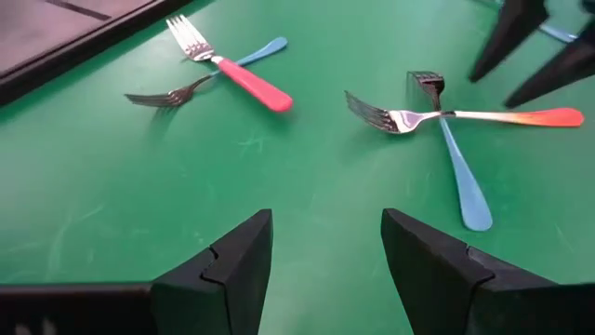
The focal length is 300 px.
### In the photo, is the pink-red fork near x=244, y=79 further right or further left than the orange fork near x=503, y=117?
Left

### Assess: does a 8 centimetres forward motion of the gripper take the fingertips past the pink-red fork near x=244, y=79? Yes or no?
No

